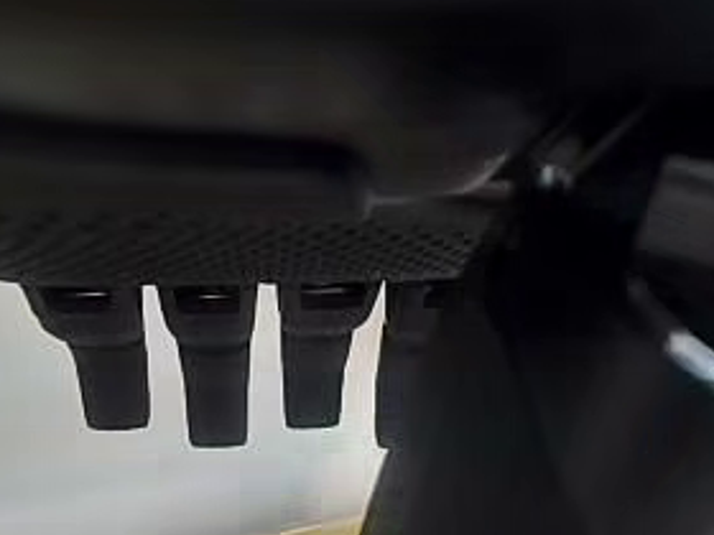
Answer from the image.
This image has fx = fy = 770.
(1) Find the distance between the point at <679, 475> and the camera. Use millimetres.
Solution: 53 mm
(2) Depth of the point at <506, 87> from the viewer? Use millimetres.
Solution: 59 mm
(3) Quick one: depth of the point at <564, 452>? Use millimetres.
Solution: 56 mm
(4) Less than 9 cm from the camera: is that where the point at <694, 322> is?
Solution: yes
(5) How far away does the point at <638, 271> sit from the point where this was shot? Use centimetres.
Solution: 5.9 cm
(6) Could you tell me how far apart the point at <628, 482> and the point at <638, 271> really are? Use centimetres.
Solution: 1.5 cm
